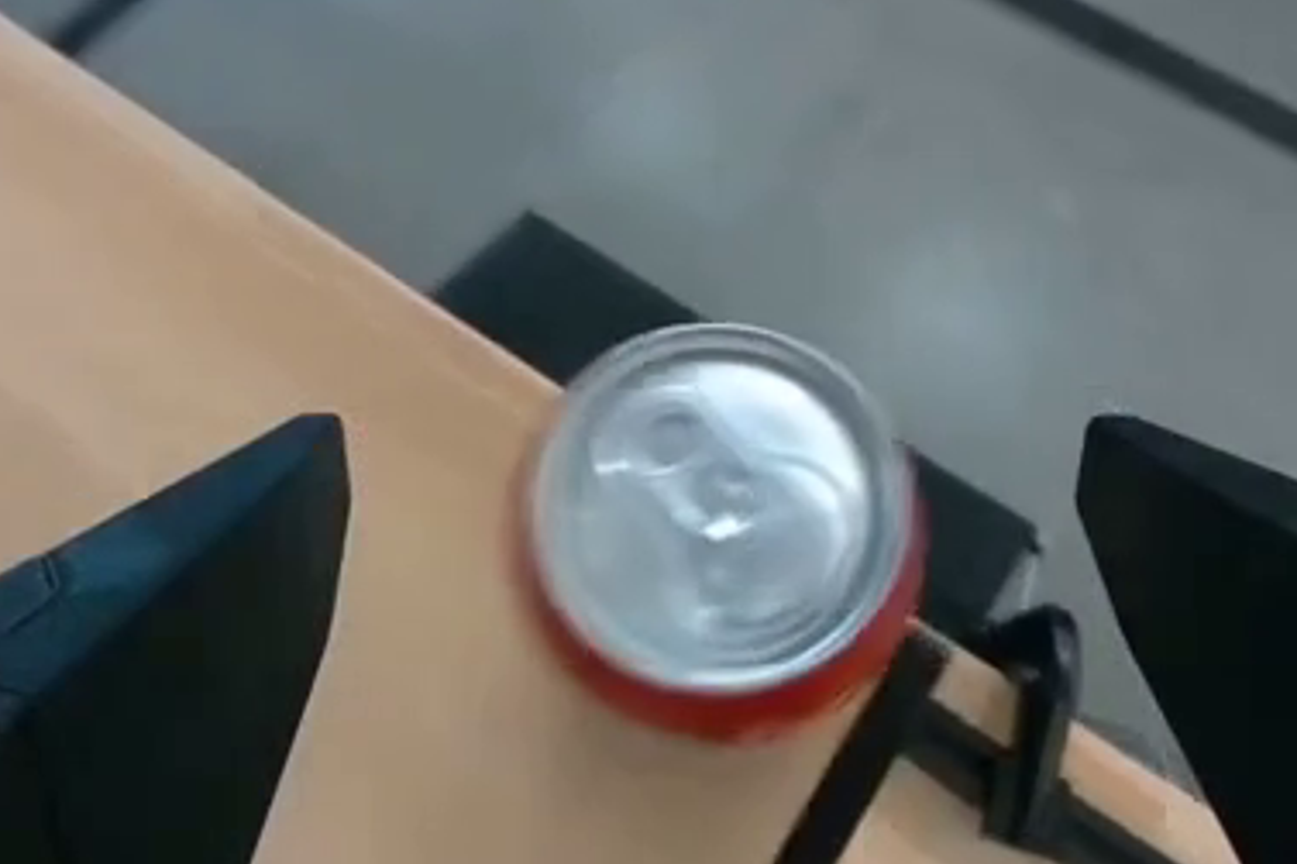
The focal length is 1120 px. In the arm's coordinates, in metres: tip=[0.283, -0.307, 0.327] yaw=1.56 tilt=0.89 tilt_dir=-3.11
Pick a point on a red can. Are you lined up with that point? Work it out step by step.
Red can: at (724, 535)
Spot straight below the gripper: (731, 614)
Gap right in the image ≈ -0.001 m
Gap up in the image ≈ 0.011 m
Image right, in the arm's axes = (cos(yaw), sin(yaw)) = (cos(1.56), sin(1.56)) = (0.011, 1.000)
Image up, in the arm's axes = (-sin(yaw), cos(yaw)) = (-1.000, 0.011)
Move = gap right × image right + gap up × image up = -0.001 × (0.011, 1.000) + 0.011 × (-1.000, 0.011) = (-0.011, -0.001) m
New position = tip + move = (0.283, -0.307) + (-0.011, -0.001) = (0.272, -0.308) m
Length of the move = √((-0.011)² + (-0.001)²) = 0.011 m
Lined up (within 0.02 m)? 0.011 < 0.02, so yes
